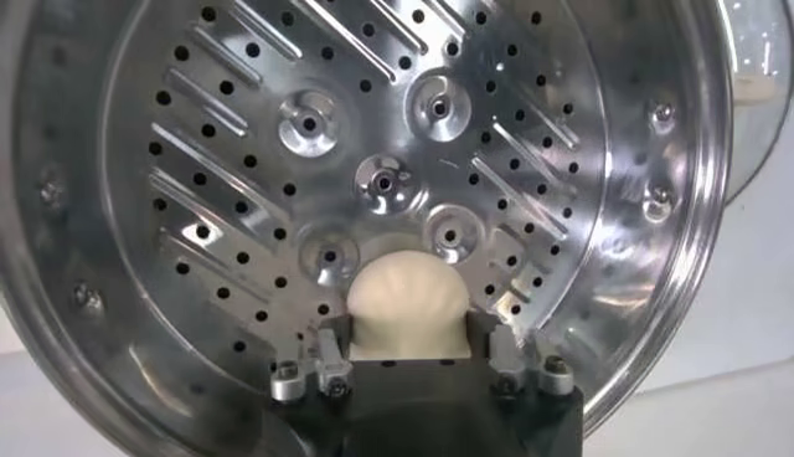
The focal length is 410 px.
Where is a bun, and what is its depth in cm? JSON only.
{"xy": [403, 292], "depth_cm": 23.0}
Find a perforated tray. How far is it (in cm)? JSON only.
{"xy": [248, 186], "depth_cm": 21.5}
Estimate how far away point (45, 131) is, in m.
0.153
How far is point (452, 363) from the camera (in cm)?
16.6
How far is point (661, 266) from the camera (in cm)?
21.2
